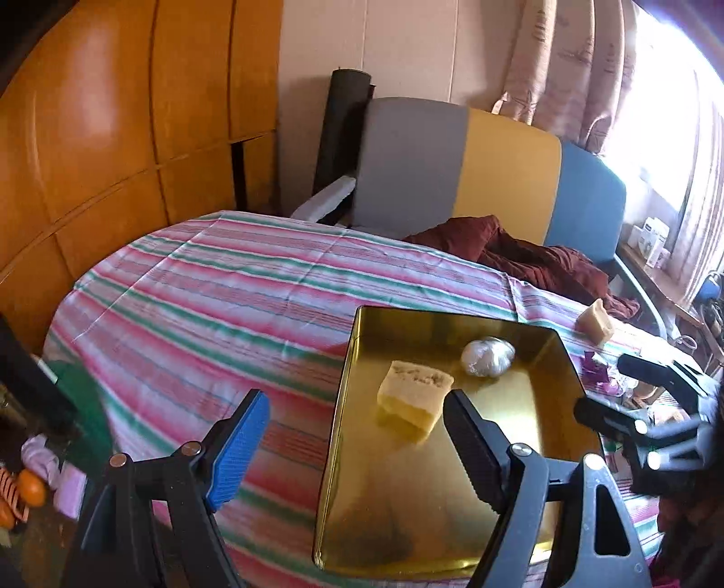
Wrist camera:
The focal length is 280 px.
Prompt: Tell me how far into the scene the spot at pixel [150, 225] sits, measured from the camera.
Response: Around 650 mm

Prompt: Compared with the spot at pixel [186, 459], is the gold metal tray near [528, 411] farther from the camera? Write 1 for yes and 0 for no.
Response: 1

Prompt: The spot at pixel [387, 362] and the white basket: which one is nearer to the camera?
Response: I can't spot any white basket.

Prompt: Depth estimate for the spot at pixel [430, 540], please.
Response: Around 179 mm

